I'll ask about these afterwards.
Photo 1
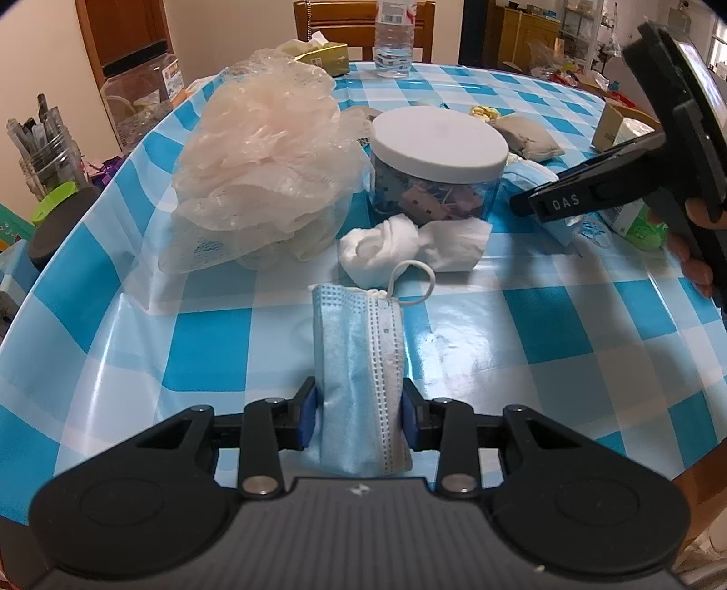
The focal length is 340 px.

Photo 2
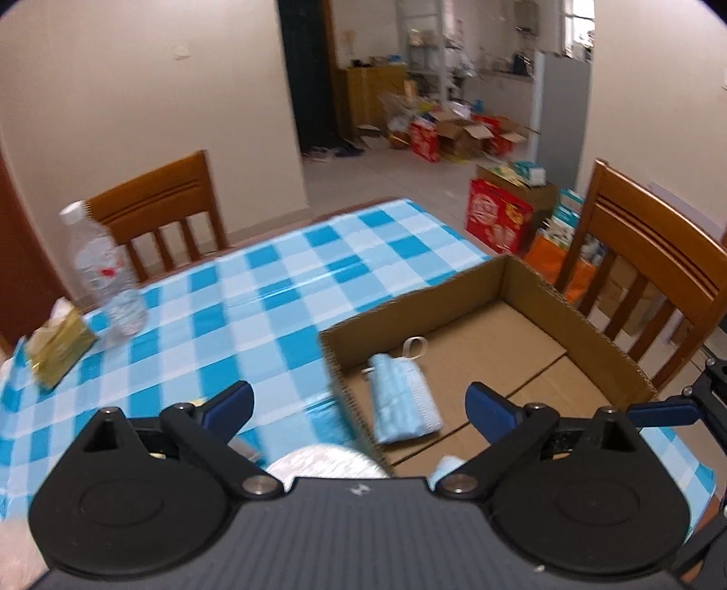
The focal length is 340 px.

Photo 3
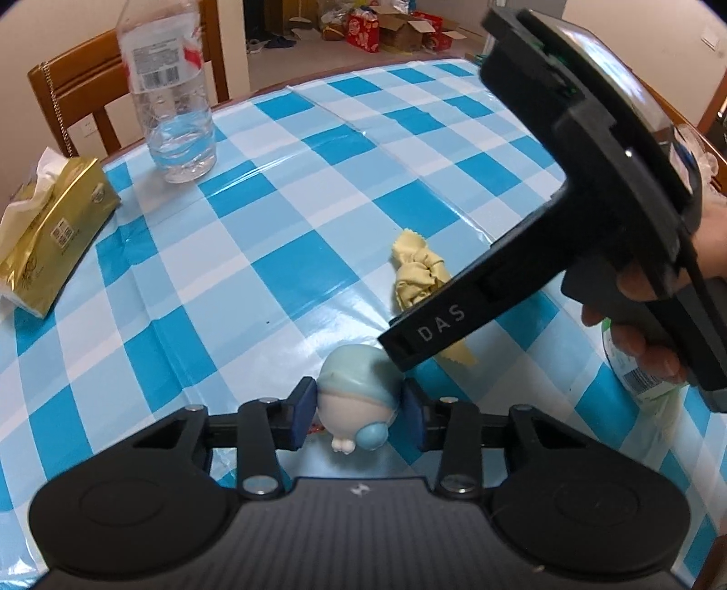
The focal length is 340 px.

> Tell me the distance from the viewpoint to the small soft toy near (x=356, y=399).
roughly 0.139 metres
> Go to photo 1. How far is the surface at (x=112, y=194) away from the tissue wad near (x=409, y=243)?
roughly 0.206 metres
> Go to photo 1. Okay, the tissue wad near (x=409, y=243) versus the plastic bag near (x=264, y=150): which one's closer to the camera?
the plastic bag
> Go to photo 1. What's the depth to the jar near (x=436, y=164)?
roughly 0.187 metres
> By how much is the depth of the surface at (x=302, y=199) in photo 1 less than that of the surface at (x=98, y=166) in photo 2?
1.211 metres
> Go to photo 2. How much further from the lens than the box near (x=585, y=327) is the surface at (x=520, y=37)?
roughly 2.939 metres
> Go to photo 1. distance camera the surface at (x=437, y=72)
roughly 0.521 metres
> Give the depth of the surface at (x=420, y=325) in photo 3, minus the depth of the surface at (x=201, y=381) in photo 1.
-0.052 metres
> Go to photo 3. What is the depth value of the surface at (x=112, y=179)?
roughly 0.276 metres
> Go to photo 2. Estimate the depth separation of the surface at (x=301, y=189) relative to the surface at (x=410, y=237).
roughly 1.568 metres
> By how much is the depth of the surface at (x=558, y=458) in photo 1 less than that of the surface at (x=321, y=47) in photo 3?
2.390 metres
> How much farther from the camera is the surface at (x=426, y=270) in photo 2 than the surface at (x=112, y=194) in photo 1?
0.327 metres
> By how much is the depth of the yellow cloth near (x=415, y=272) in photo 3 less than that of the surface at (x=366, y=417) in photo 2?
0.108 metres
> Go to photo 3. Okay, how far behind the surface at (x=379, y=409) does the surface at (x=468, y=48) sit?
roughly 2.622 metres
